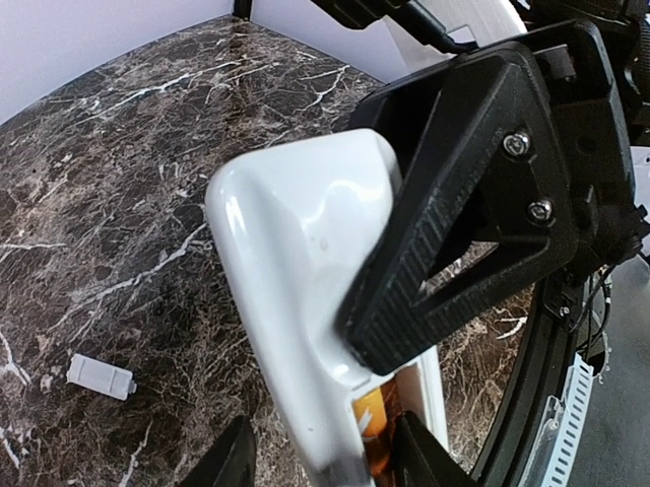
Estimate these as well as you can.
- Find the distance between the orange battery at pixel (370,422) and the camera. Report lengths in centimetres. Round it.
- 8 centimetres
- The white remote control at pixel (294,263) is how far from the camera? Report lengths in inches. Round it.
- 3 inches
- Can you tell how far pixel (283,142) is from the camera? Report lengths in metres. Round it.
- 0.41 metres
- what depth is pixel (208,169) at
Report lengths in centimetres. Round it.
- 36 centimetres
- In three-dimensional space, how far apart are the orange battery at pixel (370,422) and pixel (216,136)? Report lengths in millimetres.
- 377 millimetres
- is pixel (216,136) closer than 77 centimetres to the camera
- yes
